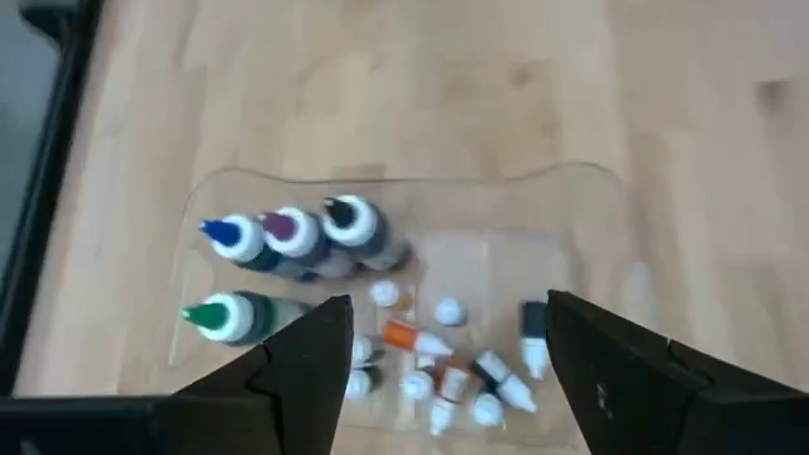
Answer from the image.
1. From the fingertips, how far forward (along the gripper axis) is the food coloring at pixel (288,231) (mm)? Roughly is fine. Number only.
128
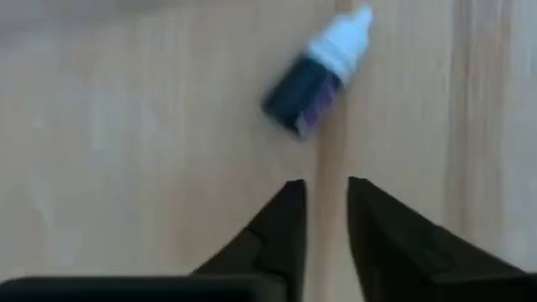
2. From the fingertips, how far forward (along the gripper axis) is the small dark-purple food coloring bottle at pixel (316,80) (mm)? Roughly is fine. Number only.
25
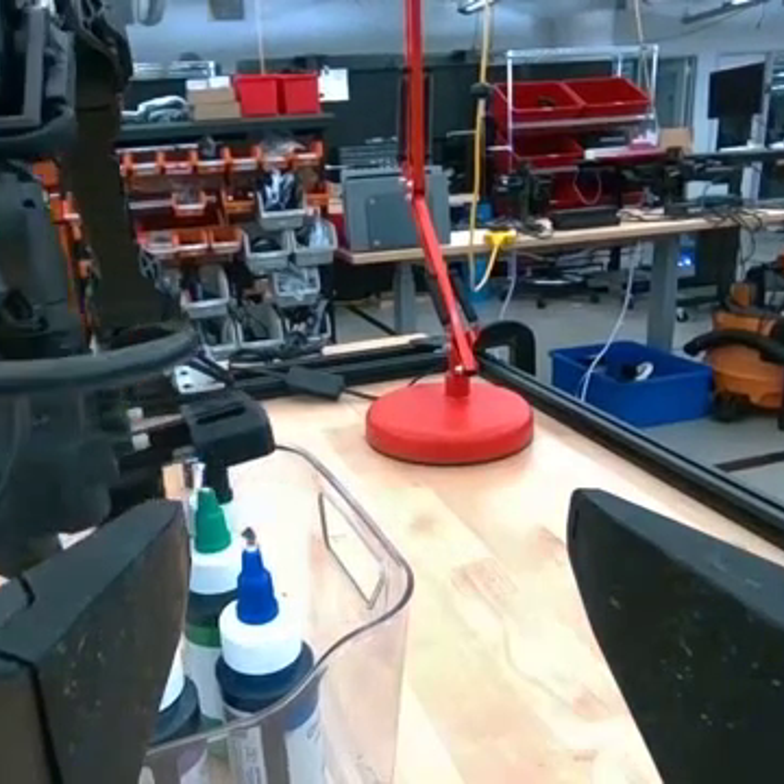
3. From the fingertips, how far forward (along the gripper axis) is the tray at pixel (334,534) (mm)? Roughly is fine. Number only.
316
